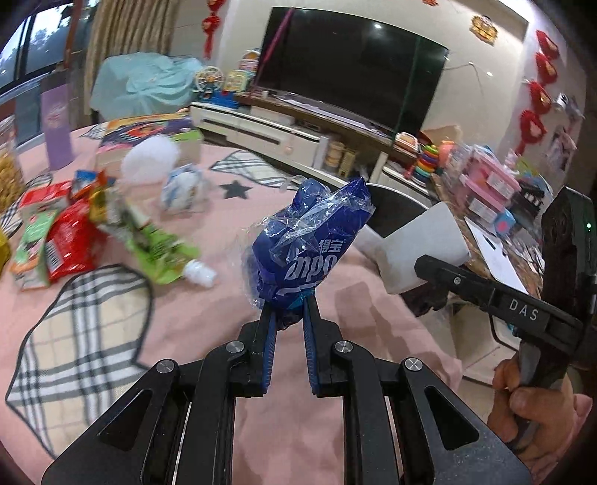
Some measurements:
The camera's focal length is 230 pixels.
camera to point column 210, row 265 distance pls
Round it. 20 centimetres.
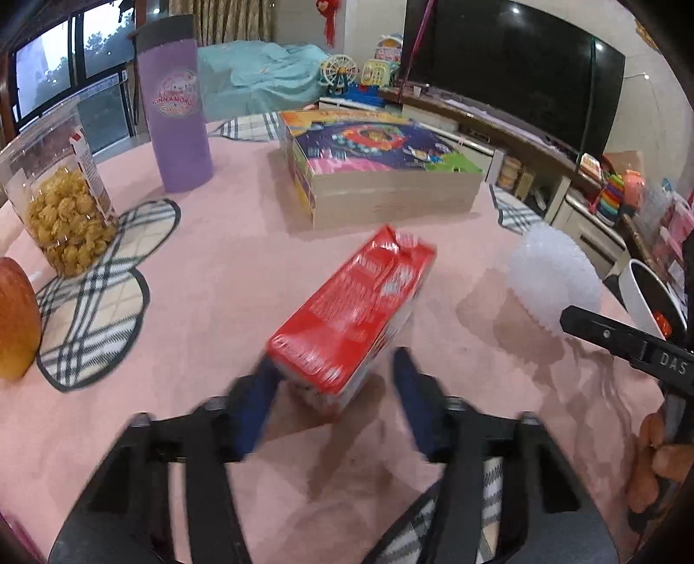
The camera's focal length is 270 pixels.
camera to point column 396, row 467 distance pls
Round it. 10 centimetres.
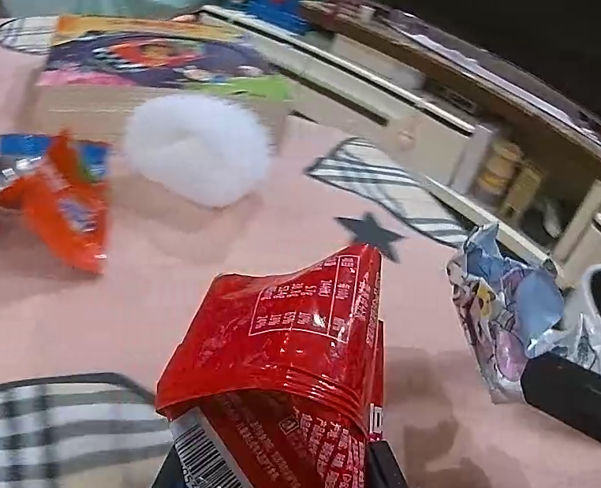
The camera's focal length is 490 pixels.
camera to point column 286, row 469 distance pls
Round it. 9 centimetres.
